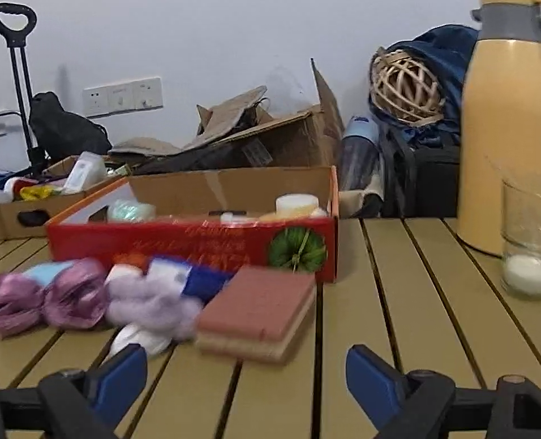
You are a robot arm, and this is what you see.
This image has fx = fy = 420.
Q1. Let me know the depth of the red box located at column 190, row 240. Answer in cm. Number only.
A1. 41.0

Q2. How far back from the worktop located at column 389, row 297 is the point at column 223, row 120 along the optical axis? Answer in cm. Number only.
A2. 42.5

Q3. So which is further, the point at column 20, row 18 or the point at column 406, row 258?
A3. point at column 20, row 18

